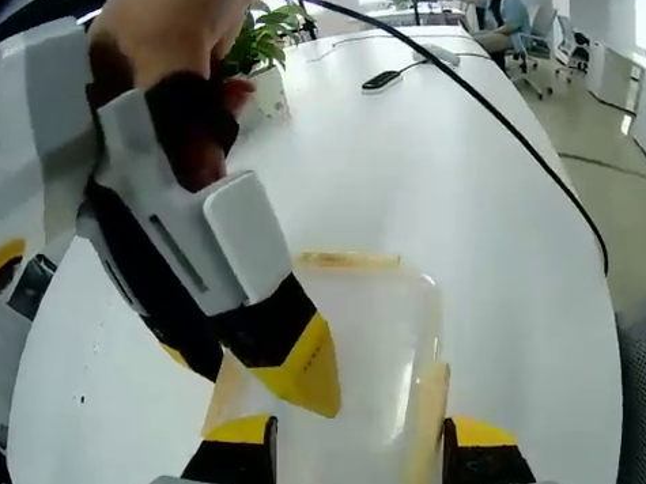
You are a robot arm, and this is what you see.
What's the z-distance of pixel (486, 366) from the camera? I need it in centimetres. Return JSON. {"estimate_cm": 16.2}
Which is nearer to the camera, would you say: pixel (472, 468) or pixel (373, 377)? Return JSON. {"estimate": "pixel (472, 468)"}
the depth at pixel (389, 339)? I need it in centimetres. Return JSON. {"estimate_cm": 20.0}
